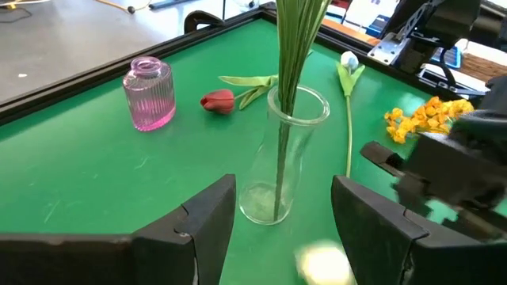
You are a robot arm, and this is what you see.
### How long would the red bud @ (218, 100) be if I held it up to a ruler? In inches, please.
1.8

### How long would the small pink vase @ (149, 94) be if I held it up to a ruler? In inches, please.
3.6

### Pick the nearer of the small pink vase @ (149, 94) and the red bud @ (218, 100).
small pink vase

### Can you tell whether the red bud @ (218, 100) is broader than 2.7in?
no

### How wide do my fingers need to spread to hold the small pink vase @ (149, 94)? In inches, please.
2.2

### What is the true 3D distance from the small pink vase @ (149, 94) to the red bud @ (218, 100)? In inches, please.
3.6

